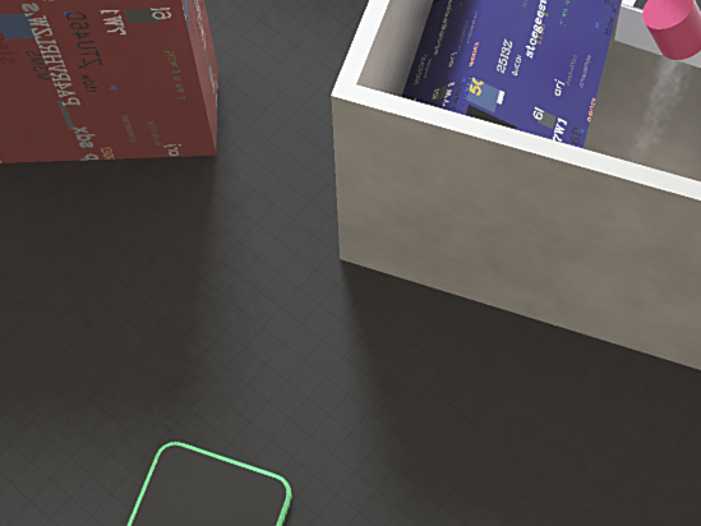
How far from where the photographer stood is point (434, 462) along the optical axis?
0.66m

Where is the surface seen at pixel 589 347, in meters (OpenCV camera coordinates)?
(0.125, 0.044, 0.680)

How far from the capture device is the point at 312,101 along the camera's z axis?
2.438 ft

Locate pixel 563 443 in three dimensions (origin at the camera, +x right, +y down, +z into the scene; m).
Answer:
(0.108, 0.092, 0.659)

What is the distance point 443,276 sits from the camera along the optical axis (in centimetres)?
67.7

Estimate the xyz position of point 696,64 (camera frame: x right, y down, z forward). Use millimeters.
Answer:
(175, -100, 655)

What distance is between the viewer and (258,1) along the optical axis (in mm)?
772

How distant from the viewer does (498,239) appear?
2.023 feet

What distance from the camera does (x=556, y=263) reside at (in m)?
0.62

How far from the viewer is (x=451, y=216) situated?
61.1cm

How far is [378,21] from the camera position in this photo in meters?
0.56

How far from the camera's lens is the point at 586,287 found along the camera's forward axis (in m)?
0.63
